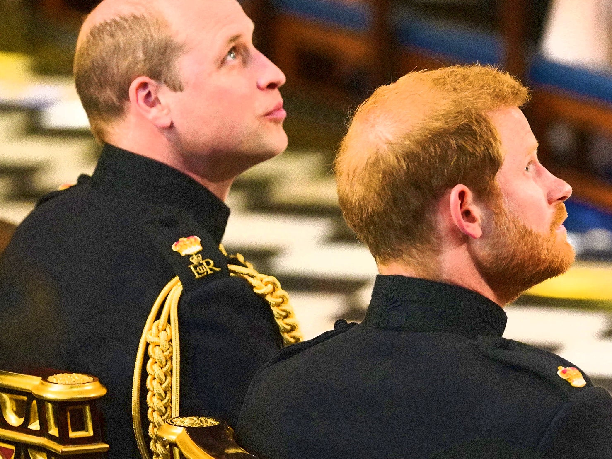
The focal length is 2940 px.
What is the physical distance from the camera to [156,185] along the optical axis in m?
3.79

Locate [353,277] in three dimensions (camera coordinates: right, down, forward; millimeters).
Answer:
(144, 145, 8900)

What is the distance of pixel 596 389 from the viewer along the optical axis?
2.61 m

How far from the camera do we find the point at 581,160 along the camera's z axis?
10.5 meters

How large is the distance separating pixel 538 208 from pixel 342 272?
618 centimetres

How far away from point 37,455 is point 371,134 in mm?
444

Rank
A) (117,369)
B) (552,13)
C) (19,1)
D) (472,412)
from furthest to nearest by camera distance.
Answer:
(19,1) > (552,13) > (117,369) > (472,412)

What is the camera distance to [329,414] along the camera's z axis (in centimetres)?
271

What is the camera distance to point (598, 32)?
33.7 feet

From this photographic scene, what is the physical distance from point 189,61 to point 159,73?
43mm

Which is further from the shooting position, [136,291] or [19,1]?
[19,1]

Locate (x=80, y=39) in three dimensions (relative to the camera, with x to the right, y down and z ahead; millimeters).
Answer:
(-303, -256, 3957)

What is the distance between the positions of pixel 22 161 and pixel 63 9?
340 cm

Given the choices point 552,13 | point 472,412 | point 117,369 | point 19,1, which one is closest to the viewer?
point 472,412

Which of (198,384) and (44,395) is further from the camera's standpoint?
(198,384)

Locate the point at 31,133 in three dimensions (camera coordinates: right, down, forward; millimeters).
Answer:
(-1118, -390, 11965)

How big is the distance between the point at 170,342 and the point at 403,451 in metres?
0.78

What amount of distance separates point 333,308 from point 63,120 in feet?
13.9

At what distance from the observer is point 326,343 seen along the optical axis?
286cm

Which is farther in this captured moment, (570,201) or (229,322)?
(570,201)

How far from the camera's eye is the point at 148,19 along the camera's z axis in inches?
152

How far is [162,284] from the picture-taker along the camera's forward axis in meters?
3.53

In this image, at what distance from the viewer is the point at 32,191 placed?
10.4 metres
